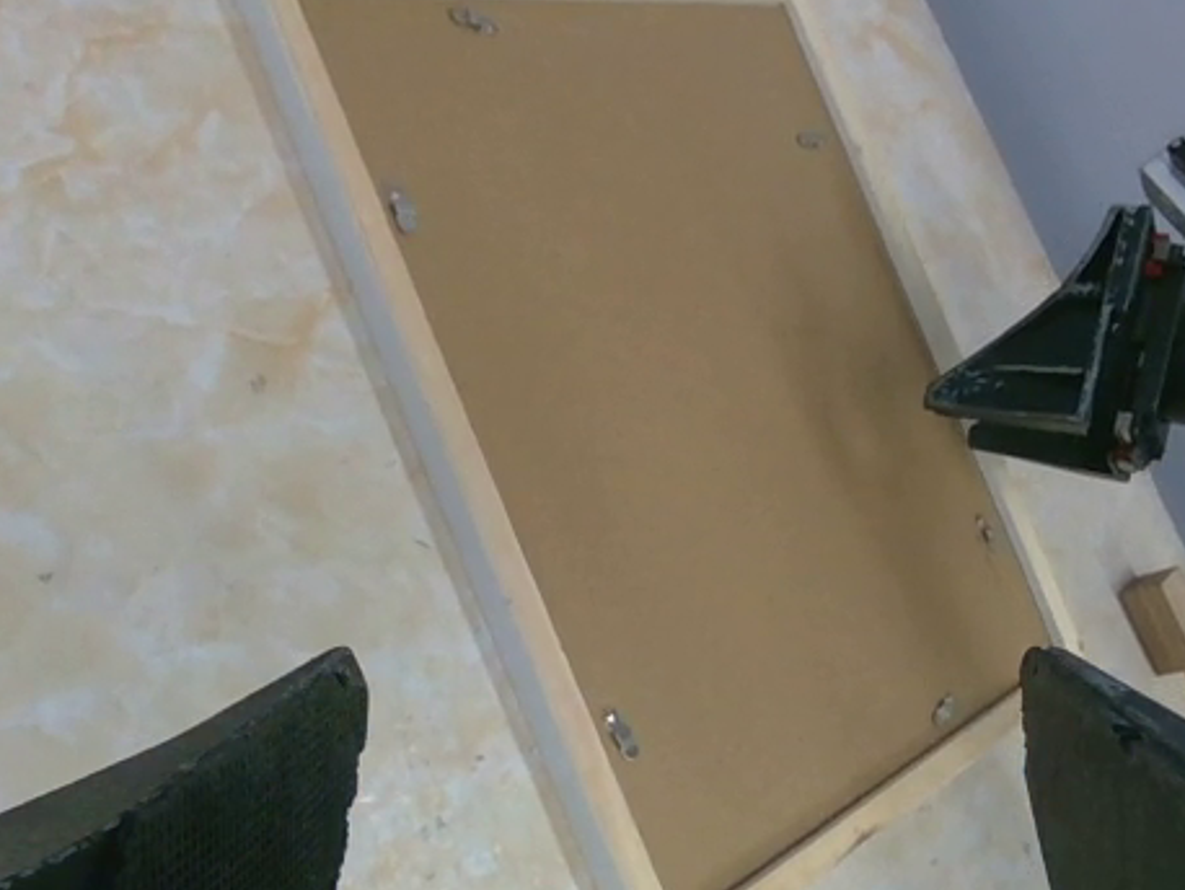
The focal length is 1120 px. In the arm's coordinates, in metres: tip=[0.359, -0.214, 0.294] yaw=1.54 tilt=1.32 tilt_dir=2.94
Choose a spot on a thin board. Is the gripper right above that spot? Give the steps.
Thin board: pixel (777, 573)
Going straight down, the gripper lands at: (205, 864)
Offset right in the picture ≈ 0.234 m
Offset up in the picture ≈ 0.151 m
Picture right, in the arm's axes = (cos(yaw), sin(yaw)) = (cos(1.54), sin(1.54)) = (0.031, 1.000)
Picture up, in the arm's axes = (-sin(yaw), cos(yaw)) = (-1.000, 0.031)
Move = offset right * picture right + offset up * picture up = 0.234 * (0.031, 1.000) + 0.151 * (-1.000, 0.031) = (-0.144, 0.239) m
Goal = tip + move = (0.359, -0.214) + (-0.144, 0.239) = (0.215, 0.025) m
Length of the move = sqrt((-0.144)^2 + 0.239^2) = 0.279 m
Lined up (within 0.02 m)? 0.279 >= 0.02, so no
